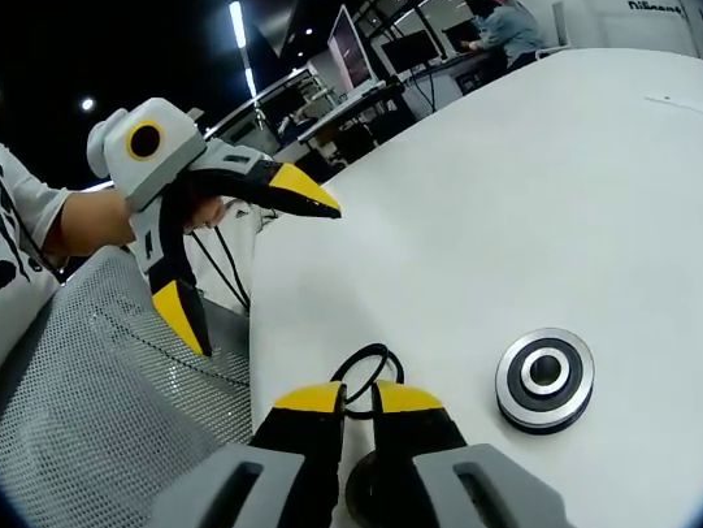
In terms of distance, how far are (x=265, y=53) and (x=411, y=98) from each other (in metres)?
3.001

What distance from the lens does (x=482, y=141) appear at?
0.974 ft

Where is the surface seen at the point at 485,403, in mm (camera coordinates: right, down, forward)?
(58, 62, 99)

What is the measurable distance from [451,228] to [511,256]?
6.4 centimetres

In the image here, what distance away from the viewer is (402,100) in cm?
71.1

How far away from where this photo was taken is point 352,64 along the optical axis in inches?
24.37

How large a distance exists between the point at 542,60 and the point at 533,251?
0.849 meters

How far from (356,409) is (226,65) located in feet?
14.627

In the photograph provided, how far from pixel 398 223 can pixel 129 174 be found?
0.767 ft

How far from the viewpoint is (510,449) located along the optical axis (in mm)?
76

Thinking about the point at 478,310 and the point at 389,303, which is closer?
the point at 478,310

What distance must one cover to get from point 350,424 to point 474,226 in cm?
15.9

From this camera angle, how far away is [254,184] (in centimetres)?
16.0

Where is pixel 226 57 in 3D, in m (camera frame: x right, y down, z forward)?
(-1.760, -2.868, 2.742)

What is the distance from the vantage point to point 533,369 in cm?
8.1

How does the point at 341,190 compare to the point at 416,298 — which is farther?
the point at 341,190

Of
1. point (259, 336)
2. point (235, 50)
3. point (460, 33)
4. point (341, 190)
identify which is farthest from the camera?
point (235, 50)

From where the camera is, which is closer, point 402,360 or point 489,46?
point 402,360

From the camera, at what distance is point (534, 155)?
0.693ft

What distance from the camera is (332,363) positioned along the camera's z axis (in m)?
0.170

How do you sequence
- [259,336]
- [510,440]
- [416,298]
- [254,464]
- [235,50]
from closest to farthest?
[254,464] < [510,440] < [416,298] < [259,336] < [235,50]

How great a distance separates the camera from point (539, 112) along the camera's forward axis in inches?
10.64

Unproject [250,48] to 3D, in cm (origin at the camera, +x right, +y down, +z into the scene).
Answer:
(-141.9, -297.6, 275.1)
